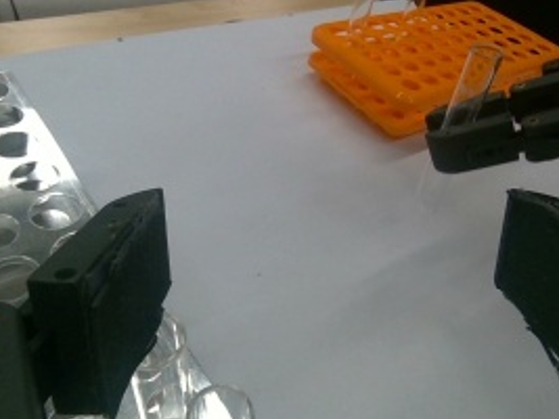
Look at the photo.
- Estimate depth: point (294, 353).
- 0.232 meters
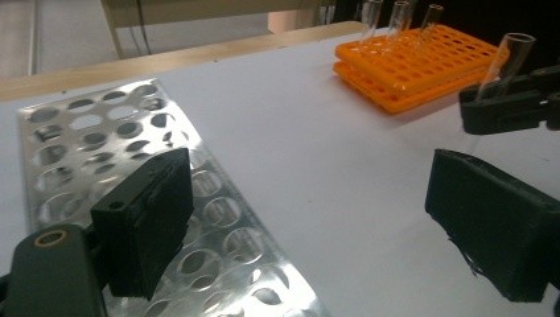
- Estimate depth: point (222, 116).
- 0.333 meters
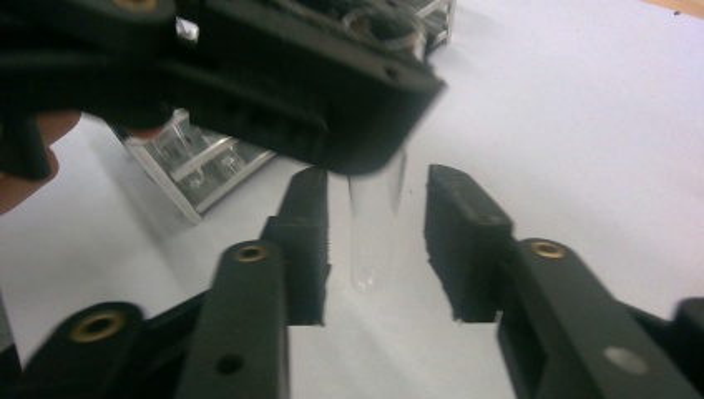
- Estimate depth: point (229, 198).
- 0.222 meters
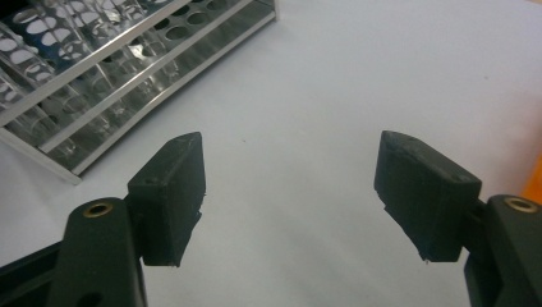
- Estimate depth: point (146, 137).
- 0.222 meters
